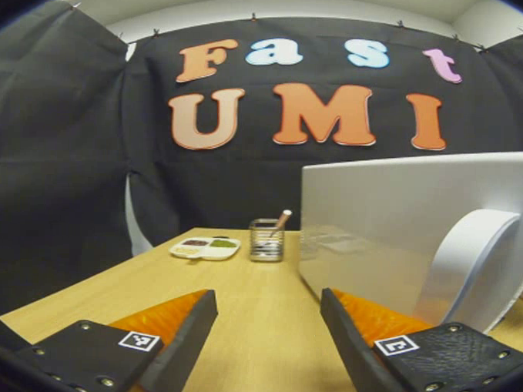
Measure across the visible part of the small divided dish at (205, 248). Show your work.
Physical size ≈ 17.7 cm
Opposite edges: (169, 249), (239, 249)
Size in pixels = 239 - 169 = 70 px
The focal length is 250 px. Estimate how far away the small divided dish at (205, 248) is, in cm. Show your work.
Distance from the camera = focal length · physical size / size in pixels = 250 · 17.7 / 70 = 63.2 cm
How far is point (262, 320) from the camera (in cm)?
29.1
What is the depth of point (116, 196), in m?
0.91
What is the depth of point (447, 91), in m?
0.82
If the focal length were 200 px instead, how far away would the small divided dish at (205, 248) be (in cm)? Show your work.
Distance from the camera = focal length · physical size / size in pixels = 200 · 17.7 / 70 = 50.6 cm
